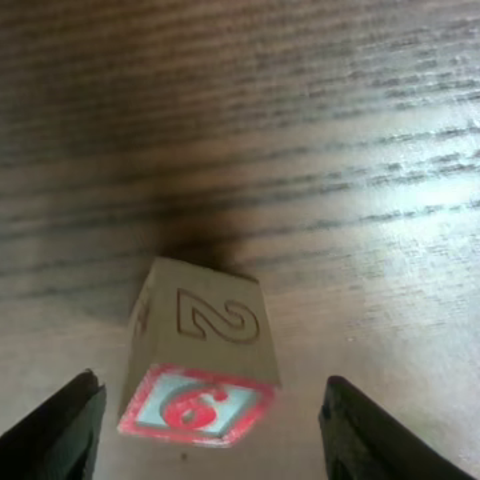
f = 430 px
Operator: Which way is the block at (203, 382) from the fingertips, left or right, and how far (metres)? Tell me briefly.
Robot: 0.001 m left to line up with the block at (203, 382).
